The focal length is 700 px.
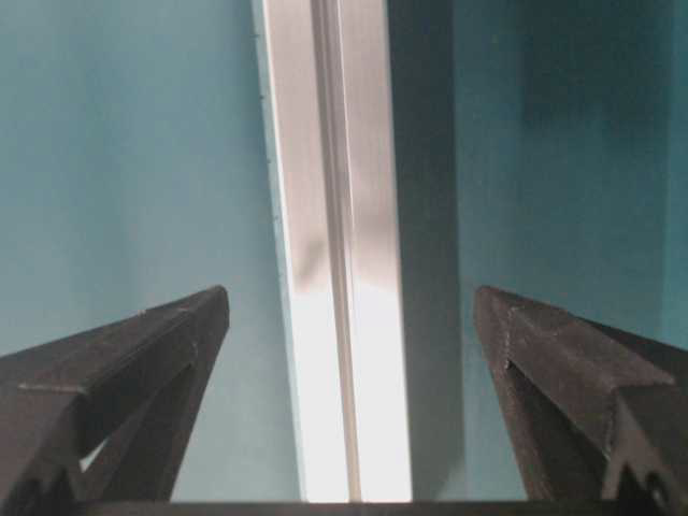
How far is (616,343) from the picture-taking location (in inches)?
4.12

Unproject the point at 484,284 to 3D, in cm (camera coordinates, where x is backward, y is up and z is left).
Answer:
(-23.4, -0.5, -4.8)

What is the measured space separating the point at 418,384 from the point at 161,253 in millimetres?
100

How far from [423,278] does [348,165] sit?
77 mm

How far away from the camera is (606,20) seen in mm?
210

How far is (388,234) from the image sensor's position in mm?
173

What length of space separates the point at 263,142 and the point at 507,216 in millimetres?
83

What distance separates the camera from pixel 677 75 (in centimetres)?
21.3

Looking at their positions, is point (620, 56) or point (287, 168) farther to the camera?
point (620, 56)

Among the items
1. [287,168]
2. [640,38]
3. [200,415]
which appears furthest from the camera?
[200,415]

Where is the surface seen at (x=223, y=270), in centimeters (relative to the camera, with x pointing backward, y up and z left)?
(-23.7, -0.1, 4.0)

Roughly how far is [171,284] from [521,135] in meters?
0.126

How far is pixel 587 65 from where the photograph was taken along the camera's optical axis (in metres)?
0.214

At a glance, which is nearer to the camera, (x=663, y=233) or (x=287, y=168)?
(x=287, y=168)

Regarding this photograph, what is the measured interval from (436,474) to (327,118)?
148 millimetres

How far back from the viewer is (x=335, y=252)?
0.175 metres

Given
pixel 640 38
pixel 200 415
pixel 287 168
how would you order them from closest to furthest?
1. pixel 287 168
2. pixel 640 38
3. pixel 200 415

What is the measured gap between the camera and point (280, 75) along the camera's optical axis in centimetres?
16.1

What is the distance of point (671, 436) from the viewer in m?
0.077

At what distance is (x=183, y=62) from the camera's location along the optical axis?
219mm

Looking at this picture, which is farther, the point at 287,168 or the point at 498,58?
the point at 498,58

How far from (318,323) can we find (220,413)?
0.303 ft

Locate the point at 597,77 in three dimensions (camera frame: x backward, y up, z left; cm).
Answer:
(-21.5, 5.9, -7.9)
